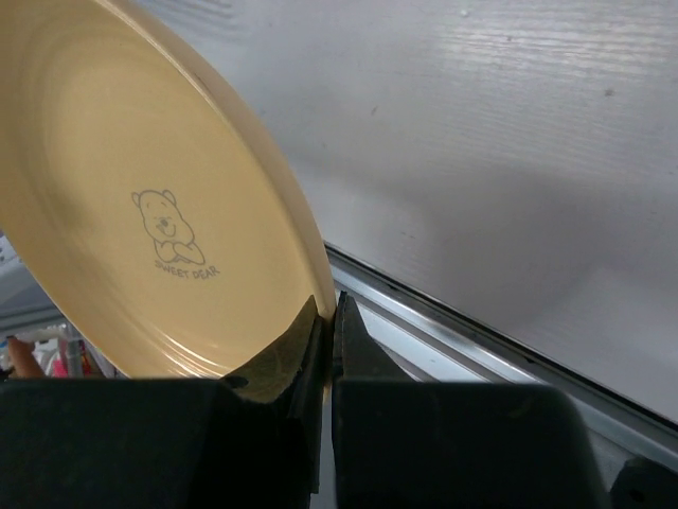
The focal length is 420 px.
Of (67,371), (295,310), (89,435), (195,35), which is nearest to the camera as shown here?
(89,435)

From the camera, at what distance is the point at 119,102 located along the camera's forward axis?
15.4cm

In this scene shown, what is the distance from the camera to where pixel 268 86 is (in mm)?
374

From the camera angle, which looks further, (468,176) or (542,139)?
(468,176)

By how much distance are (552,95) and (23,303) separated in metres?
0.831

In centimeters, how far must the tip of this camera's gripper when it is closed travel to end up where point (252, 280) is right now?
3.9

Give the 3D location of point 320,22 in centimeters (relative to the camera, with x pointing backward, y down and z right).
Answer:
(-31.5, -17.5, -2.1)

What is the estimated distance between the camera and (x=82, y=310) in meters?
0.228

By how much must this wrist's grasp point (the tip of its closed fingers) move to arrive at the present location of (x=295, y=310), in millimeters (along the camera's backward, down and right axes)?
(-11, 4, -15)

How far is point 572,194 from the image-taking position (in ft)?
0.684

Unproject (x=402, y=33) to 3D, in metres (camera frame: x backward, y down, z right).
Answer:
(-0.265, -0.140, 0.035)

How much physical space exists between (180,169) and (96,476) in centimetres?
14.3

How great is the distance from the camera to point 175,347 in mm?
226

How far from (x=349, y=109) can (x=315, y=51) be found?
0.060 metres

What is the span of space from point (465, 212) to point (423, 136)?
0.057 metres

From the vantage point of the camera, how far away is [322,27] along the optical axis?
0.315 metres

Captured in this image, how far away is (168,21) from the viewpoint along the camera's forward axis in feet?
1.626

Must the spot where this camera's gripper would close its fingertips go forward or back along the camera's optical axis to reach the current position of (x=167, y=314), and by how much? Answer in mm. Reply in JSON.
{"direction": "forward", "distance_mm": 70}

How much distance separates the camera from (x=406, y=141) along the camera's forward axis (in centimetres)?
27.6

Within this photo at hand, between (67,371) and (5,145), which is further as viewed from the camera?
(67,371)

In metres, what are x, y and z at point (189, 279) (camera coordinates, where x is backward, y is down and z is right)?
(-0.193, 0.013, -0.074)

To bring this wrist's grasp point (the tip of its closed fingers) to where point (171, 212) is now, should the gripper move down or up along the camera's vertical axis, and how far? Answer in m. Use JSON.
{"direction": "up", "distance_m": 0.035}

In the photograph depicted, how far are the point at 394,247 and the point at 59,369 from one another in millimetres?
1336

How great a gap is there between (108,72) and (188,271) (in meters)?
0.086

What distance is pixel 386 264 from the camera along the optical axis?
0.306m

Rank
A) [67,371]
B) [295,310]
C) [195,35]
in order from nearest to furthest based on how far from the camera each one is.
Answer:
[295,310] < [195,35] < [67,371]
